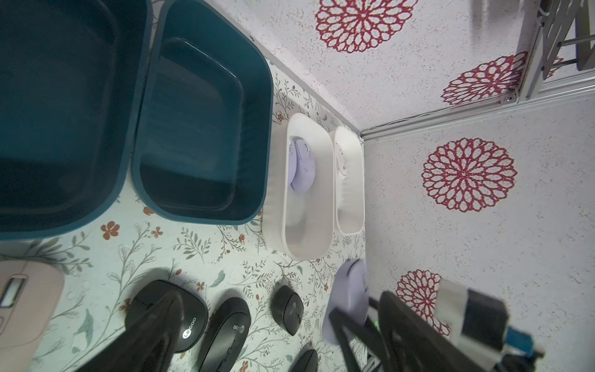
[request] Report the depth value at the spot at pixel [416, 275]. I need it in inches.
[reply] 26.6 inches
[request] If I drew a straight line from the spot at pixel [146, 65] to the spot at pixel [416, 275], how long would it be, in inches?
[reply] 32.9 inches
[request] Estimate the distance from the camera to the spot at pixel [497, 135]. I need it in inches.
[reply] 23.1 inches
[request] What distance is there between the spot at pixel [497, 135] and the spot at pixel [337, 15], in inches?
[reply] 22.5 inches
